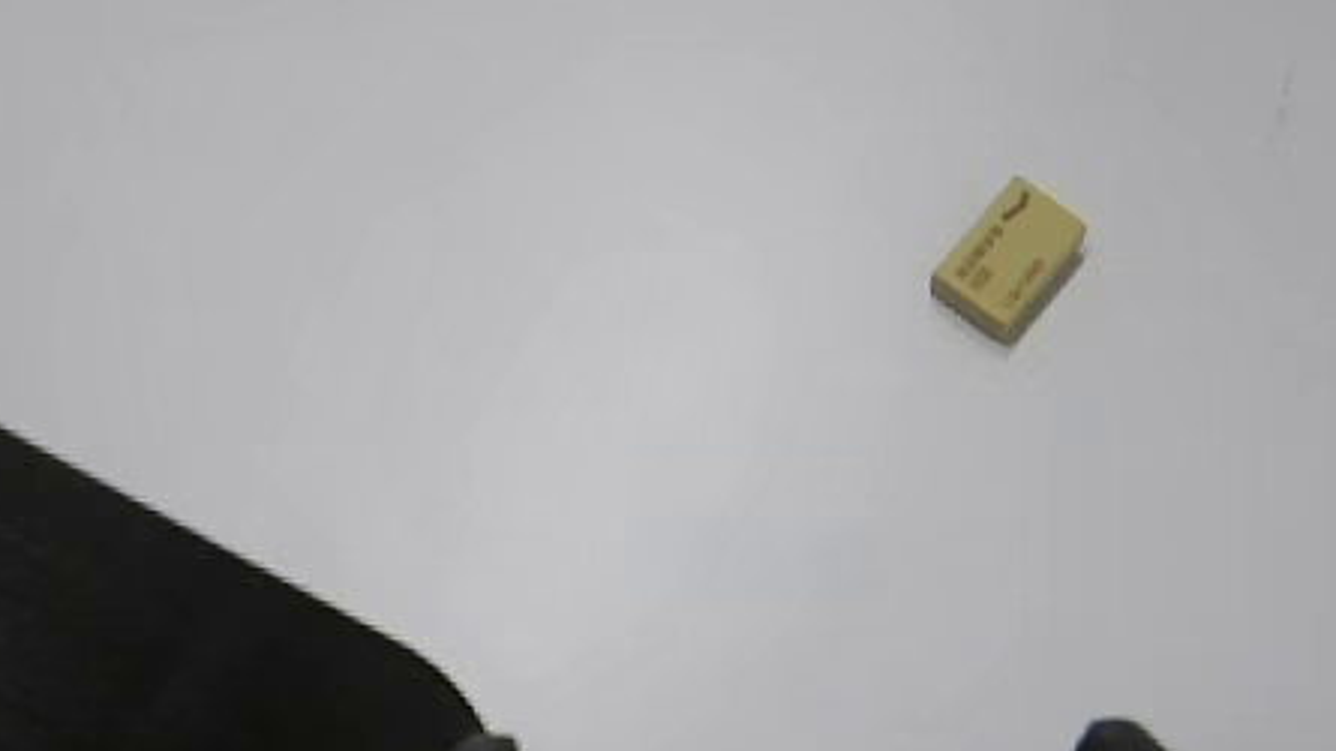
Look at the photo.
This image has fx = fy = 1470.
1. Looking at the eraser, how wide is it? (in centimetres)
2.4 cm
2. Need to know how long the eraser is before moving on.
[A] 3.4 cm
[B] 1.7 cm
[A]
